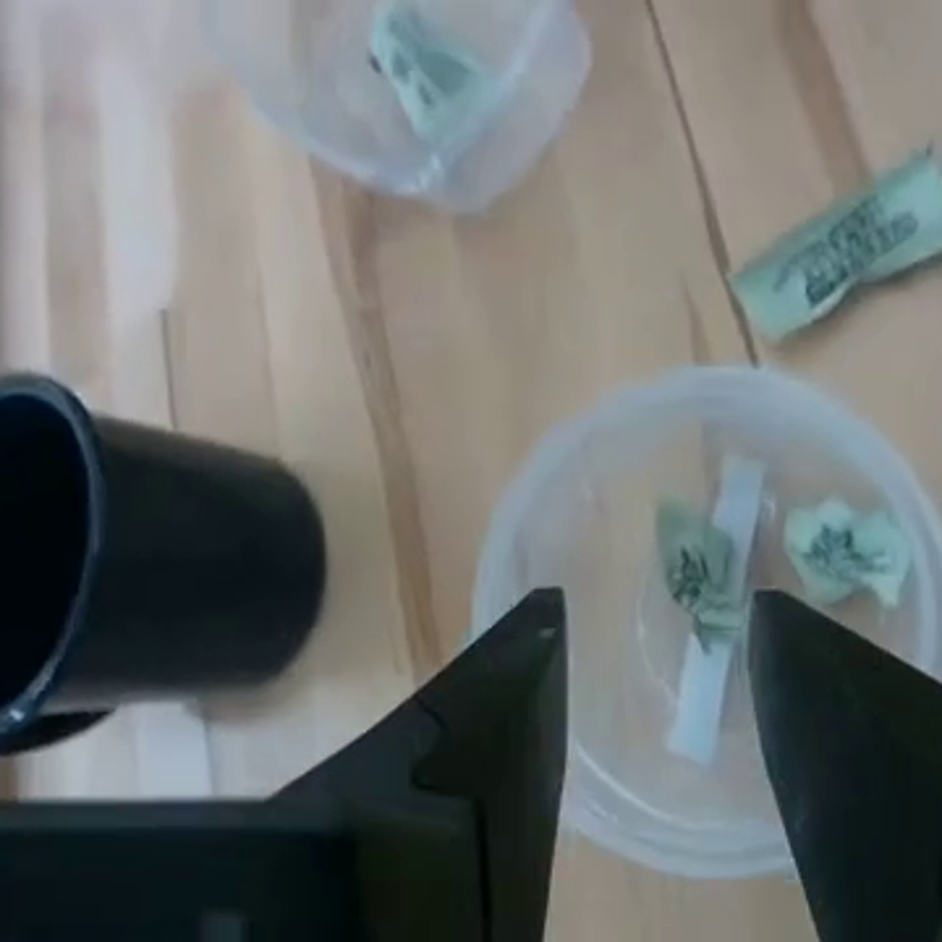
1. Are both of these false from the camera's view: 'the green-and-white Stevia packet @ (x=427, y=66) is left of the gripper' and 'the gripper is right of the green-and-white Stevia packet @ (x=427, y=66)'?
no
2. Would you disagree or agree with calling it a mistake to say the black cup is left of the gripper from the camera's view?
disagree
3. Suppose the green-and-white Stevia packet @ (x=427, y=66) and the black cup switched positions. On which side of the black cup would the green-and-white Stevia packet @ (x=427, y=66) then be, right or left?
left
4. If the image is revealed gradually from the bottom up, which of the black cup or the green-and-white Stevia packet @ (x=427, y=66) appears last?
the green-and-white Stevia packet
